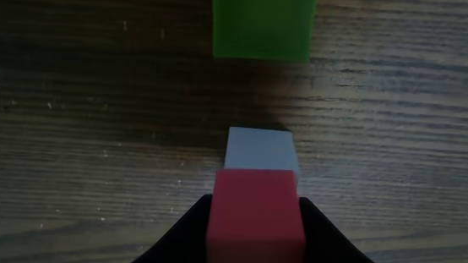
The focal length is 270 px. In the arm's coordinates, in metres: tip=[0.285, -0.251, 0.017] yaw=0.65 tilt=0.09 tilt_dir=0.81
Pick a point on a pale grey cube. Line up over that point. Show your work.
Pale grey cube: at (259, 149)
Going straight down, the gripper lands at: (251, 164)
Error right in the picture ≈ 0.003 m
Error up in the picture ≈ 0.018 m
Picture right, in the arm's axes = (cos(yaw), sin(yaw)) = (cos(0.65), sin(0.65)) = (0.796, 0.605)
Picture up, in the arm's axes = (-sin(yaw), cos(yaw)) = (-0.605, 0.796)
Move = error right × picture right + error up × picture up = 0.003 × (0.796, 0.605) + 0.018 × (-0.605, 0.796) = (-0.009, 0.016) m
Target = tip + move = (0.285, -0.251) + (-0.009, 0.016) = (0.276, -0.235) m
Distance to move = √((-0.009)² + 0.016²) = 0.018 m
Already lined up (within 0.02 m)? 0.018 < 0.02, so yes
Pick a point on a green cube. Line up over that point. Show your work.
Green cube: at (266, 4)
Going straight down, the gripper lands at: (251, 164)
Error right in the picture ≈ 0.003 m
Error up in the picture ≈ 0.069 m
Picture right, in the arm's axes = (cos(yaw), sin(yaw)) = (cos(0.65), sin(0.65)) = (0.796, 0.605)
Picture up, in the arm's axes = (-sin(yaw), cos(yaw)) = (-0.605, 0.796)
Move = error right × picture right + error up × picture up = 0.003 × (0.796, 0.605) + 0.069 × (-0.605, 0.796) = (-0.039, 0.057) m
Target = tip + move = (0.285, -0.251) + (-0.039, 0.057) = (0.246, -0.194) m
Distance to move = √((-0.039)² + 0.057²) = 0.069 m
Already lined up (within 0.02 m)? 0.069 ≥ 0.02, so no
